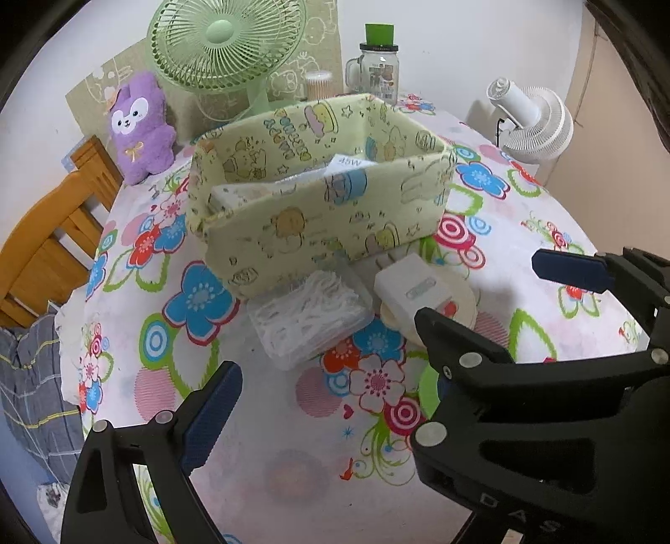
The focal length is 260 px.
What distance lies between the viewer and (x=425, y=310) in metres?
0.104

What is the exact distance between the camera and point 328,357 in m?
0.190

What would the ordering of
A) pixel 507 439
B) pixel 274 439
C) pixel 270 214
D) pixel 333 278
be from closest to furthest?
pixel 507 439, pixel 270 214, pixel 274 439, pixel 333 278

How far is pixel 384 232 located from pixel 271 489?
8.58 inches

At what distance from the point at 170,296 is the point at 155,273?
4.8 cm

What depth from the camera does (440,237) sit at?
0.785 ft

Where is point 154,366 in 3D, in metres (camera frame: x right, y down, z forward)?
(-0.174, 0.070, 0.191)

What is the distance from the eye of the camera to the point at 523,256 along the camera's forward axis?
0.223 m

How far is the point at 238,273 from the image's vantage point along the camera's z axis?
0.574ft

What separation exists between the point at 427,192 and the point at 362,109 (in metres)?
0.148

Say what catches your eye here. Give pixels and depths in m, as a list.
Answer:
- yellow cartoon-print fabric box [318,226]: 0.165 m
- white adapter [414,288]: 0.175 m

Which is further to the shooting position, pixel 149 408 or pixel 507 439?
pixel 149 408

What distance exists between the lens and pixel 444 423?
0.054 meters

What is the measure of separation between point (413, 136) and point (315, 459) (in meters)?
0.269

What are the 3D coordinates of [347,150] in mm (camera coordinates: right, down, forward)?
(11, -170, 275)

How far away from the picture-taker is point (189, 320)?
0.212 meters

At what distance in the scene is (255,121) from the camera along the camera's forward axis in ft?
0.684

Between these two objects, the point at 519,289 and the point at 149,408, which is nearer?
the point at 149,408
